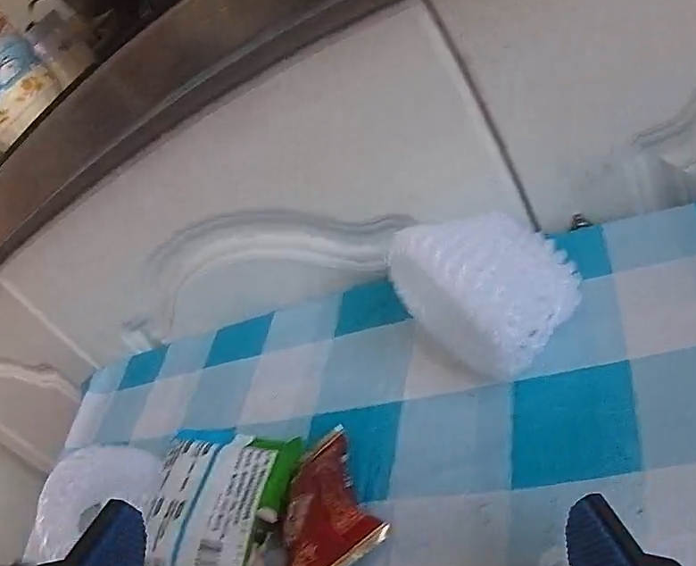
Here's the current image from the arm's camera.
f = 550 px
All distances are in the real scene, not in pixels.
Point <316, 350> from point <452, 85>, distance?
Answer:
about 177 mm
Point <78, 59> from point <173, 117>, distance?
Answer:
about 462 mm
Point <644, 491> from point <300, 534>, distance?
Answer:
about 143 mm
